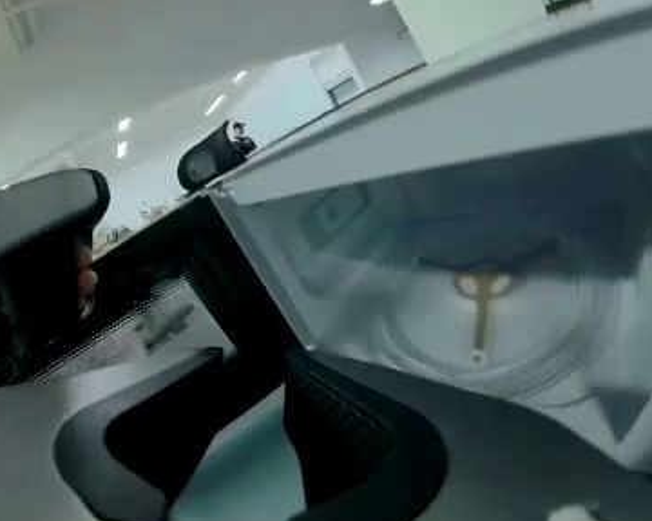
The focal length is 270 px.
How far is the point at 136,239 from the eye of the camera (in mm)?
200

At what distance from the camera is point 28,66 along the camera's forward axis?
1.217 meters

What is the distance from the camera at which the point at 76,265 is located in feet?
0.393

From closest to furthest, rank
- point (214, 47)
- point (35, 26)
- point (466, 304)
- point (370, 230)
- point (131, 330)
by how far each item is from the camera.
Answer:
point (131, 330) → point (466, 304) → point (370, 230) → point (35, 26) → point (214, 47)

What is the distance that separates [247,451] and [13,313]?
256 millimetres

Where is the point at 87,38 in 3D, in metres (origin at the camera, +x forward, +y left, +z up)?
(1.519, 2.320, 2.251)

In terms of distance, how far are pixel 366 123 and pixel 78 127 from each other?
11.046 ft

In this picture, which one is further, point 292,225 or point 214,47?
point 214,47

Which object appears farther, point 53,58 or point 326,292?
point 53,58

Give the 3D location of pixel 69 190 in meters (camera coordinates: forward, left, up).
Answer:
(0.087, 0.115, 0.029)

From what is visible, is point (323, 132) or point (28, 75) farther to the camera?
point (28, 75)

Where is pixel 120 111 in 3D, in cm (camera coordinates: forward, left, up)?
(214.3, 219.6, 161.8)

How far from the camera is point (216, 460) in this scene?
0.845 ft

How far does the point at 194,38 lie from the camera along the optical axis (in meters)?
2.327

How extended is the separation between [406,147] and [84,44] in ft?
11.528

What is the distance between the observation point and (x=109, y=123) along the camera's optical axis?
2.108 metres

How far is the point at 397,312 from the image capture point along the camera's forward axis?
1.000 ft

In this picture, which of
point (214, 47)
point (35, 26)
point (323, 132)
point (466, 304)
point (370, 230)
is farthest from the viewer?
point (214, 47)

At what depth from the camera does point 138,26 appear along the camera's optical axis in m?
1.804

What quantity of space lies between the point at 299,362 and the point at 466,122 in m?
0.101

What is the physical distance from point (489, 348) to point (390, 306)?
0.388 feet

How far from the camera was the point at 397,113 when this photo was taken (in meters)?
0.094

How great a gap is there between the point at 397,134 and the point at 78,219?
0.147m
